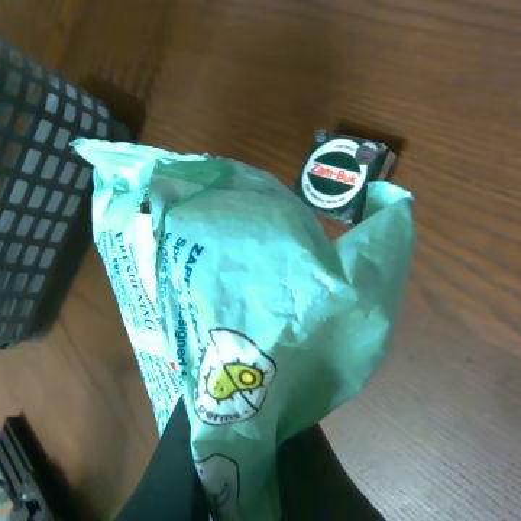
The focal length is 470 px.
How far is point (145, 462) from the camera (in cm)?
47.1
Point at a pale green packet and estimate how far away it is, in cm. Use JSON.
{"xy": [258, 304], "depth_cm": 6.8}
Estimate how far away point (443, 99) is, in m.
0.343
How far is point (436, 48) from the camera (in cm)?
35.4
